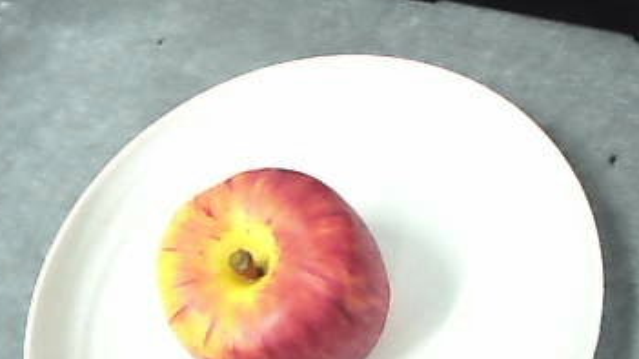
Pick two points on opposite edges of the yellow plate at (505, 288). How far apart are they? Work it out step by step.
Actual span ≈ 20.0 cm
Edges: (24, 344), (601, 263)
Span in pixels = √((601 - 24)² + (344 - 263)²) = 583 px
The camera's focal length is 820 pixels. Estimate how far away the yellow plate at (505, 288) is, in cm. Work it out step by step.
Distance from the camera = focal length × actual span / span in pixels = 820 × 20.0 / 583 = 28.1 cm
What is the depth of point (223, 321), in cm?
23.6
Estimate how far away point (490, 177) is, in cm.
29.3
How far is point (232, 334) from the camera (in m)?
0.235
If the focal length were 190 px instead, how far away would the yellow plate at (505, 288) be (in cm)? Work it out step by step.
Distance from the camera = focal length × actual span / span in pixels = 190 × 20.0 / 583 = 6.5 cm
